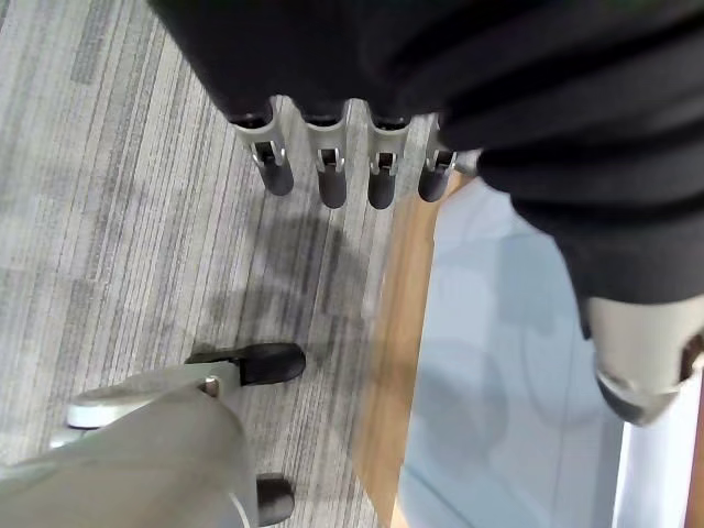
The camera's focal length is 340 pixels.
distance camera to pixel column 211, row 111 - 563 mm
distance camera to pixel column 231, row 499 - 161 mm
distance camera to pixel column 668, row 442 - 181 mm
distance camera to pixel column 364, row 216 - 618 mm
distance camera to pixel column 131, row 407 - 293 mm
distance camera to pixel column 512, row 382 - 311 mm
